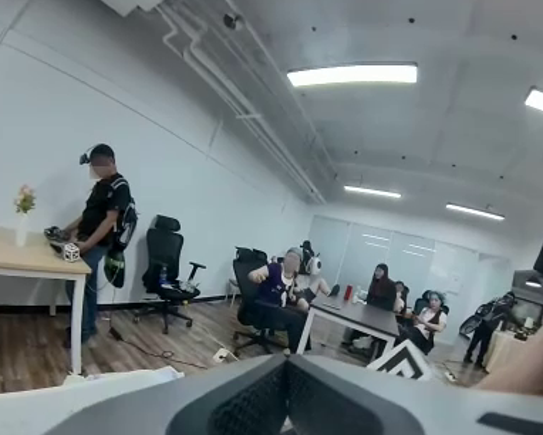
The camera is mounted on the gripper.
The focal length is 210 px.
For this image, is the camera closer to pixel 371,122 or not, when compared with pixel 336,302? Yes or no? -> no
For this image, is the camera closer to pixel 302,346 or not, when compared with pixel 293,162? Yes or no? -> yes
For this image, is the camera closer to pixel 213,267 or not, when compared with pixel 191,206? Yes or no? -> no
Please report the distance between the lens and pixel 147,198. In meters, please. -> 2.25
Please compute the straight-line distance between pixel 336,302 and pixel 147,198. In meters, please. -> 2.42
